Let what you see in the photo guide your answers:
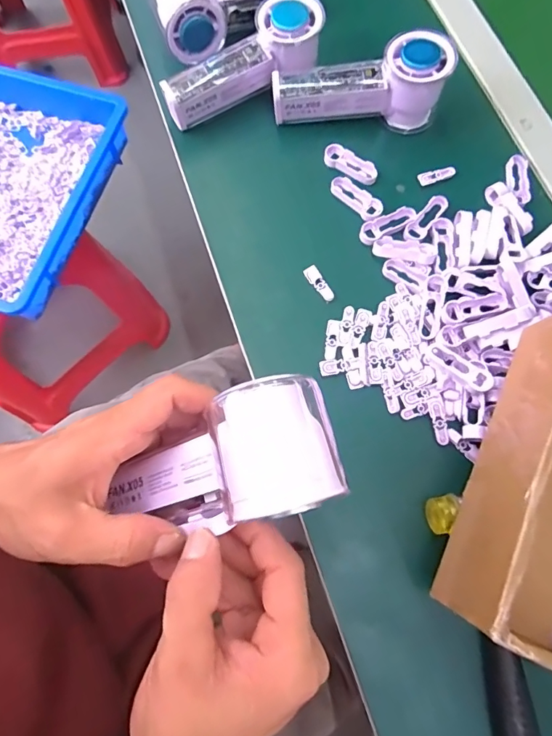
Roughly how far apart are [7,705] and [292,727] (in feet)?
0.857

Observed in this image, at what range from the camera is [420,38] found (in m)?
0.365

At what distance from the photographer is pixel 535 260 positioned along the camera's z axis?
365 mm

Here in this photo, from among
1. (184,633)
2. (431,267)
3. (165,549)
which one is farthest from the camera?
(431,267)

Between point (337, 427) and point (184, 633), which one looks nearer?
point (184, 633)

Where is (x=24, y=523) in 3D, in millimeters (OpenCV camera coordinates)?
(-123, 76, 226)

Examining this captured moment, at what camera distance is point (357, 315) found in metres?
0.364

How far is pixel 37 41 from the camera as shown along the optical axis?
3.630 ft

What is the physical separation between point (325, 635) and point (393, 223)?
1.291ft

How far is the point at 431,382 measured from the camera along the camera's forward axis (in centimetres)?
34.9

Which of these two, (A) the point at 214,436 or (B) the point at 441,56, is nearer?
(A) the point at 214,436

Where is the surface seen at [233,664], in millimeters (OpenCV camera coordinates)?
(-19, 132, 209)

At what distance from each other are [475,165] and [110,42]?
1.169 metres

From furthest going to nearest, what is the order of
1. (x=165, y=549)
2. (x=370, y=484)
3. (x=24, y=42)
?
(x=24, y=42)
(x=370, y=484)
(x=165, y=549)

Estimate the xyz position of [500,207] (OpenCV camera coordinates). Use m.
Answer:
(0.190, -0.136, 0.381)

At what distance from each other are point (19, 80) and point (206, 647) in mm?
806

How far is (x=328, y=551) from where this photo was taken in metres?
0.325

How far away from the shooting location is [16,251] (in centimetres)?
64.2

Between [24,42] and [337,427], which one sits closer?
[337,427]

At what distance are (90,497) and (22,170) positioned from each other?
0.648 meters

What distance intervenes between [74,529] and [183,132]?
35.3 cm

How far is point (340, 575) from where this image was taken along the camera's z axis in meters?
0.318

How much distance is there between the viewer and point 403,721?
12.10 inches
